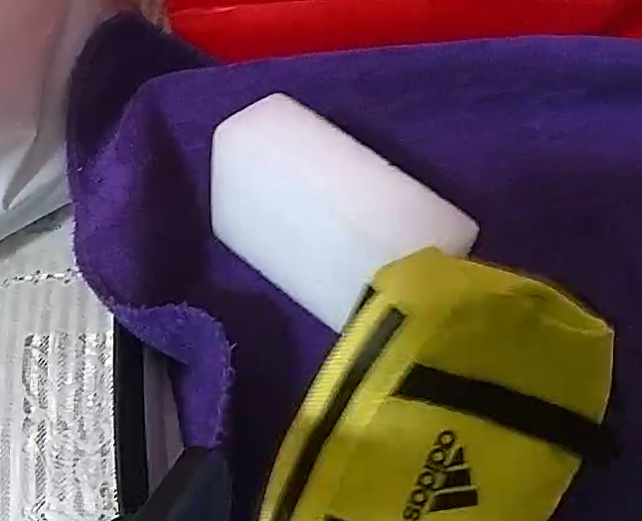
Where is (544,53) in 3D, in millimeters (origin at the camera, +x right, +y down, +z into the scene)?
(85, -83, 220)

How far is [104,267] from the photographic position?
7.18 inches

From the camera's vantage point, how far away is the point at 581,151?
9.12 inches

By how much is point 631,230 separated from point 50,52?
230mm

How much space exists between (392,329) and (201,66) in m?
0.146

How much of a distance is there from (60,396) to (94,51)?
126 millimetres

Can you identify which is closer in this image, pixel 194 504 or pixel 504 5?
pixel 194 504

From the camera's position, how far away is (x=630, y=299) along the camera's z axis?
201mm

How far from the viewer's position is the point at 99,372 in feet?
0.674

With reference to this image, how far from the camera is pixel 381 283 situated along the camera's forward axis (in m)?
0.143

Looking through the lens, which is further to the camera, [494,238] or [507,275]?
[494,238]

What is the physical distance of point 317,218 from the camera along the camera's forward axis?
0.581 ft

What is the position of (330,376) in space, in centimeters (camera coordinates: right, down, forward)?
(0.2, 2.8, 14.6)

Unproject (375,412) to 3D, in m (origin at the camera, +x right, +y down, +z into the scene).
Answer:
(0.012, 0.036, 0.140)

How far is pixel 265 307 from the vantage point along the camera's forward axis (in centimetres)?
20.7

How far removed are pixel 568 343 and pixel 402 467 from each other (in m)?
0.051

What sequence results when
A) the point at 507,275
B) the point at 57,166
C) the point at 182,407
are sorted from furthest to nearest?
the point at 57,166 > the point at 182,407 > the point at 507,275

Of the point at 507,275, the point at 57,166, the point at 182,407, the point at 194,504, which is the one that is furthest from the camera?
the point at 57,166

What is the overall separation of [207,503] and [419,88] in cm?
17.3

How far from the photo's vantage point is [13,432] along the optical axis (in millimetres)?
196

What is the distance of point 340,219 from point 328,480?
0.235 feet

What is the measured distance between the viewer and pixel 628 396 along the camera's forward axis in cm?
18.4

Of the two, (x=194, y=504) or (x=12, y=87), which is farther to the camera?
(x=12, y=87)
